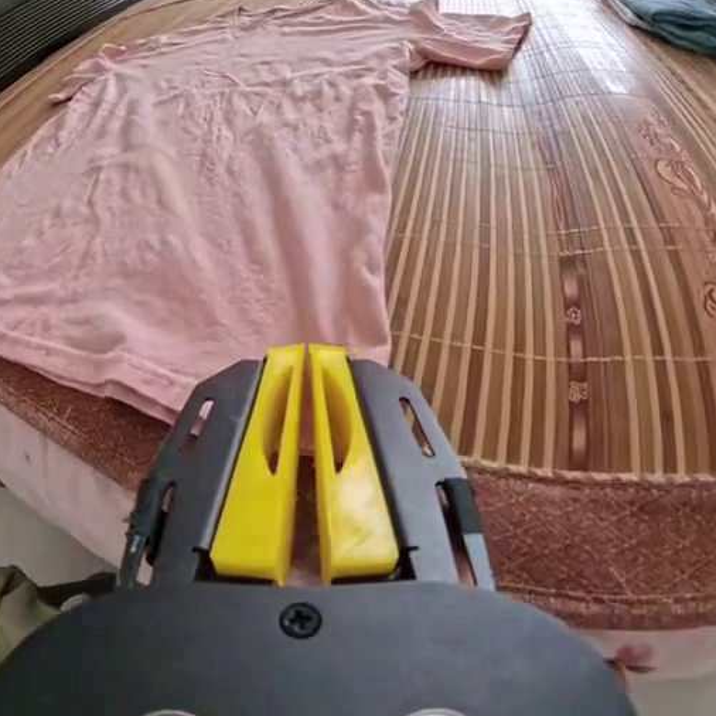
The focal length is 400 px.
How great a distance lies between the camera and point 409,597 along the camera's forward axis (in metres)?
0.053

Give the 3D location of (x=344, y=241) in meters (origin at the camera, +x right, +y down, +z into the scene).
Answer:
(-0.008, -0.078, 0.261)

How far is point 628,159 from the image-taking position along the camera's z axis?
254 millimetres

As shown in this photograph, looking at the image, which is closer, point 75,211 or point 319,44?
point 75,211

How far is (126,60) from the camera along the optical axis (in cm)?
57.0

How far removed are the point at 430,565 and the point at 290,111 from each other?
0.416 m

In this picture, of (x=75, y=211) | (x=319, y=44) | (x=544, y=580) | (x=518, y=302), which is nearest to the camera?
(x=544, y=580)

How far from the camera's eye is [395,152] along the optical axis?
31.1 centimetres

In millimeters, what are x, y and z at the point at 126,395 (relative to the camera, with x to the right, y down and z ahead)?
(-138, 26, 216)

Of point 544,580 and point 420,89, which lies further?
point 420,89

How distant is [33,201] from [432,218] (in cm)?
43.5

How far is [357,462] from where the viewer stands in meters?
0.081

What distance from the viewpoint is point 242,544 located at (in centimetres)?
6.4

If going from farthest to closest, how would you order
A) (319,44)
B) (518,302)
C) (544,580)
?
(319,44) > (518,302) > (544,580)

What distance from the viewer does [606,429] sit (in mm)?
176

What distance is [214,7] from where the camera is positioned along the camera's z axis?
0.691m

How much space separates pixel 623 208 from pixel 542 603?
244mm

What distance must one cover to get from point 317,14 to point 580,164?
580 mm

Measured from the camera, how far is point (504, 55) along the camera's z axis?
1.254ft

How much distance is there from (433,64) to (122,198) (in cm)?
39.8

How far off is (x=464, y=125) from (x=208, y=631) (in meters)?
0.398

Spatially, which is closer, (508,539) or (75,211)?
(508,539)

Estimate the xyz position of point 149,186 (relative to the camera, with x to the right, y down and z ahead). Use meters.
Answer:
(-0.195, -0.159, 0.317)
